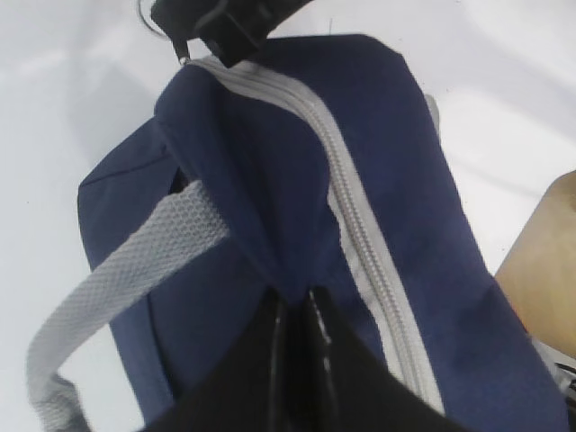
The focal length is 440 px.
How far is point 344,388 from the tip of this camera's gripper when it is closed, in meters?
0.049

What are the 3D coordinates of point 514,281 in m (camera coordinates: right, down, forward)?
(0.626, 0.222, 1.239)

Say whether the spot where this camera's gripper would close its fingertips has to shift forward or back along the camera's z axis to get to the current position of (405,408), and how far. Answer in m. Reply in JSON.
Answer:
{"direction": "back", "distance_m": 0.055}

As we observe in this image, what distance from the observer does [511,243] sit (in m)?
0.407

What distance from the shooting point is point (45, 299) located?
1.084 feet

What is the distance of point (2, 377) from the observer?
12.56 inches

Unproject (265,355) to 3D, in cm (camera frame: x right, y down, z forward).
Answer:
(-0.4, 2.8, 8.2)

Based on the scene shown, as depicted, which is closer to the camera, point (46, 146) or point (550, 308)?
point (46, 146)

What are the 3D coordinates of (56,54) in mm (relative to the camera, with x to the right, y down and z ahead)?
(-184, -117, 355)

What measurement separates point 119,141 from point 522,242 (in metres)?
1.220

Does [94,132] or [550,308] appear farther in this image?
[550,308]

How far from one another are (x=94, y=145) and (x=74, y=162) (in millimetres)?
20

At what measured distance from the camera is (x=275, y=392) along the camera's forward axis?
0.235ft

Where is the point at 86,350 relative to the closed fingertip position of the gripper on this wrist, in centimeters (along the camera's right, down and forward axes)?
(-15.1, 7.8, 20.8)

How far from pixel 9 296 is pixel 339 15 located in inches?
14.14

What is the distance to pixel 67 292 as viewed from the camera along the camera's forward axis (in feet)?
1.091

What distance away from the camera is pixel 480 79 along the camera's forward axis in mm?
426

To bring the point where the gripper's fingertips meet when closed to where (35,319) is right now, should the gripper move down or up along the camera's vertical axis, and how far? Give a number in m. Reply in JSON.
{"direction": "down", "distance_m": 0.055}

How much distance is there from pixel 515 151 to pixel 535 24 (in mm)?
138

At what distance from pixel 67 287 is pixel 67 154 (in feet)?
0.335

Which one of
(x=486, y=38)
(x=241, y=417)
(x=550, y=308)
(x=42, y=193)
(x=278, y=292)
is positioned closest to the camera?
(x=241, y=417)

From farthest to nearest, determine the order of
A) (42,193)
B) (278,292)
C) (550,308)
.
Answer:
(550,308) > (42,193) > (278,292)

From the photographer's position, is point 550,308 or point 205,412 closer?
point 205,412

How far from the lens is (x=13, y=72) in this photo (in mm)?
349

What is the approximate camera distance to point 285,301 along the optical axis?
10.4 cm

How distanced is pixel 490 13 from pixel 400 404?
46.9 cm

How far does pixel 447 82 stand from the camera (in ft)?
1.379
